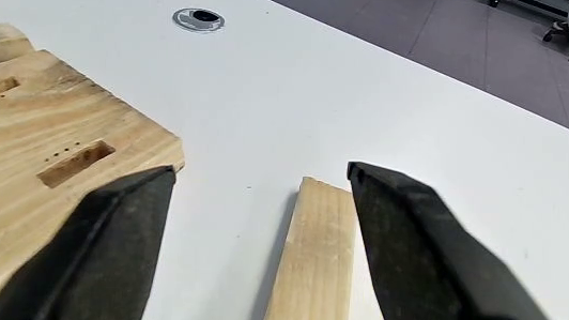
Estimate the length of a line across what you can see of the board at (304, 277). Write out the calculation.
True span ≈ 3.2 cm
Endpoints: (278, 271), (350, 289)
Span in pixels = sqrt((350 - 278)^2 + (289 - 271)^2) = 74 px
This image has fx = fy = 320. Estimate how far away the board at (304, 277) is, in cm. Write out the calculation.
Distance = focal length * true span / span in pixels = 320 * 3.2 / 74 = 13.8 cm
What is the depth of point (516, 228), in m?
0.211
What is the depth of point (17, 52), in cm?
22.5
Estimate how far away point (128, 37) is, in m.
0.291
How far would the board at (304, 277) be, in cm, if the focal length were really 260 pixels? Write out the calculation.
Distance = focal length * true span / span in pixels = 260 * 3.2 / 74 = 11.2 cm
